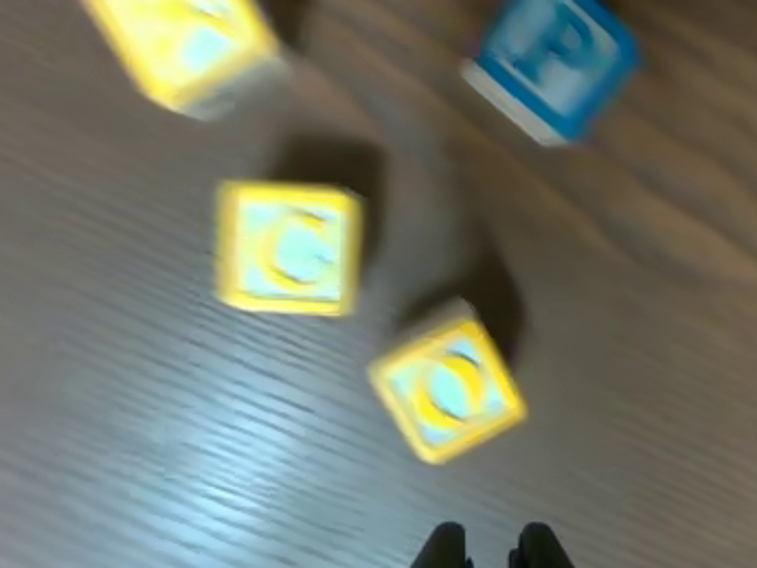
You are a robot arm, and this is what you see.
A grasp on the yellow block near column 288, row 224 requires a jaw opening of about 0.03 m.
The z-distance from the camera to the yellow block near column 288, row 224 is 0.17 m.
